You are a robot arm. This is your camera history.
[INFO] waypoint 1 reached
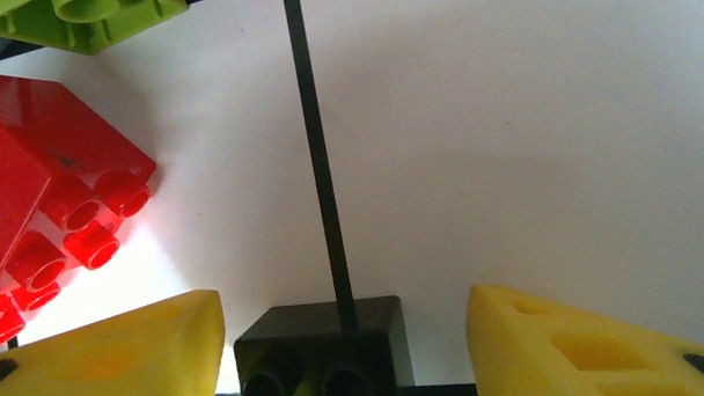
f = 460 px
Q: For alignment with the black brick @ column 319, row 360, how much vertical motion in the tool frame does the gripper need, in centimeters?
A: 0.5 centimetres down in the tool frame.
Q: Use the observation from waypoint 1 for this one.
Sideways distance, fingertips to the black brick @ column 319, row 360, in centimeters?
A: My estimate is 0.5 centimetres to the left.
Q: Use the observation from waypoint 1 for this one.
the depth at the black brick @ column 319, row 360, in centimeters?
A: Somewhere near 8.9 centimetres.
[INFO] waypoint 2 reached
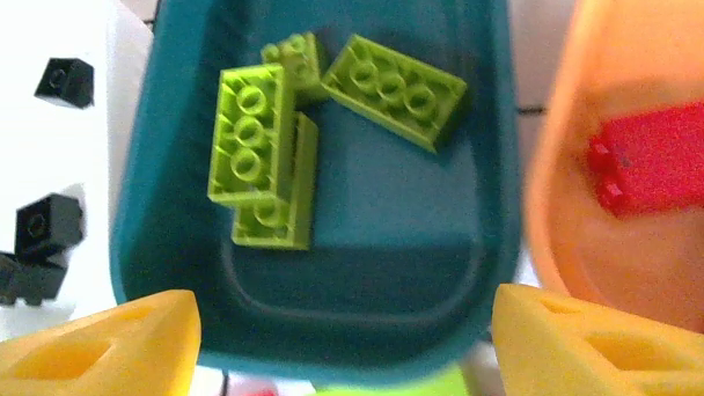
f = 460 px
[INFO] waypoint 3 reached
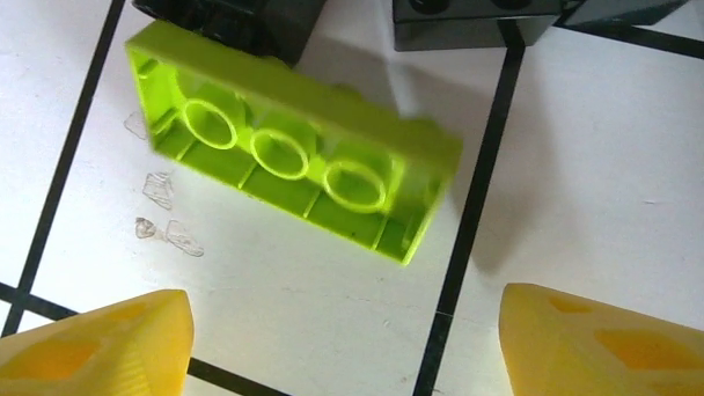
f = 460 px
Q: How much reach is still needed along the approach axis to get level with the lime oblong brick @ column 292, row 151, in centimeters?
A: Close to 1.5 centimetres.
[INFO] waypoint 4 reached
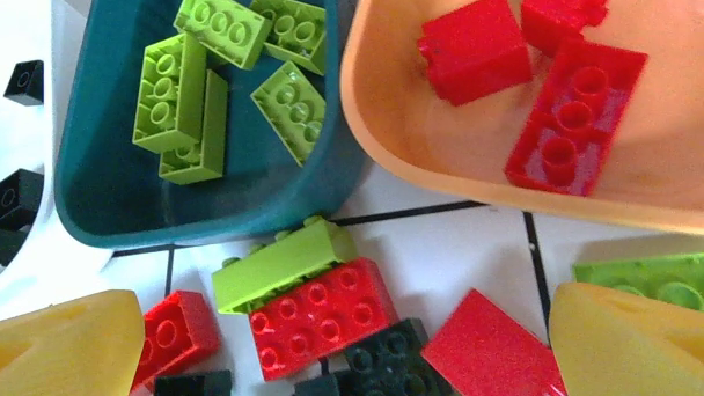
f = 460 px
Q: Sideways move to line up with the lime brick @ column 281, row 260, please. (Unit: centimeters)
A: About 2.5 centimetres to the left.
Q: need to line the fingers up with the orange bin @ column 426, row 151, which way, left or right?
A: I'm going with right.
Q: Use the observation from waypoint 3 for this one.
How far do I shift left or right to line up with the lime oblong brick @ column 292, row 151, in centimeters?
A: Should be 1.0 centimetres to the left.
